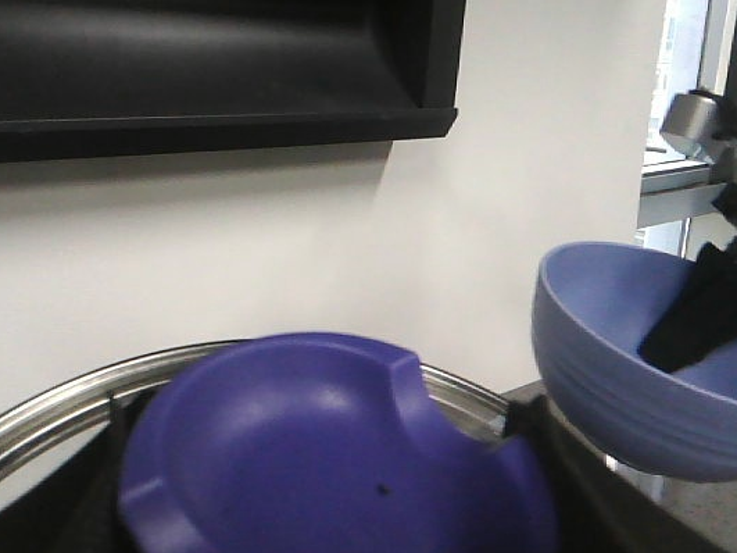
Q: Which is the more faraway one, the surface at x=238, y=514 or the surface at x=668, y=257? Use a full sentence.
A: Seen from the camera, of the surface at x=238, y=514 and the surface at x=668, y=257 the further one is the surface at x=668, y=257.
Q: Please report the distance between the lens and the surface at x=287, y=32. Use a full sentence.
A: The surface at x=287, y=32 has a depth from the camera of 47.1 cm.
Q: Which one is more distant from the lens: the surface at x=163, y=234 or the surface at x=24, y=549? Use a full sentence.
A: In this photo, of the surface at x=163, y=234 and the surface at x=24, y=549, the more distant one is the surface at x=163, y=234.
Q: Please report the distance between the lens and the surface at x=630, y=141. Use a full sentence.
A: The surface at x=630, y=141 is at a depth of 76.6 cm.
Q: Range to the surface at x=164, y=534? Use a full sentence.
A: Relative to the camera, the surface at x=164, y=534 sits at a depth of 9.3 cm.
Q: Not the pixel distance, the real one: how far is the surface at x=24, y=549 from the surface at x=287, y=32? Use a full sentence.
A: The surface at x=24, y=549 and the surface at x=287, y=32 are 43.5 cm apart.
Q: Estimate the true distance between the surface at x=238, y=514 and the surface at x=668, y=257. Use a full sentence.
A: Taking depth into account, the surface at x=238, y=514 and the surface at x=668, y=257 are 33.7 cm apart.
